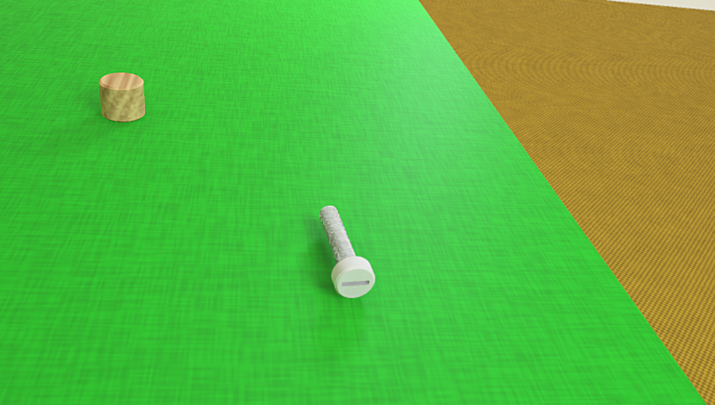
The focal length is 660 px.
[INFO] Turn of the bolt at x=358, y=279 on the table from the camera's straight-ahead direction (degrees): 19 deg
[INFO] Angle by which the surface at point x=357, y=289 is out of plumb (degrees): 2 deg
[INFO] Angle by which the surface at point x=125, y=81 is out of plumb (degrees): 90 deg
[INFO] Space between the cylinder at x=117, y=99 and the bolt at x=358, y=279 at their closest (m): 0.16 m
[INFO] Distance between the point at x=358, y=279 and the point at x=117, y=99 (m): 0.22 m
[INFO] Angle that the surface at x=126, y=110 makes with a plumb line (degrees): 0 deg
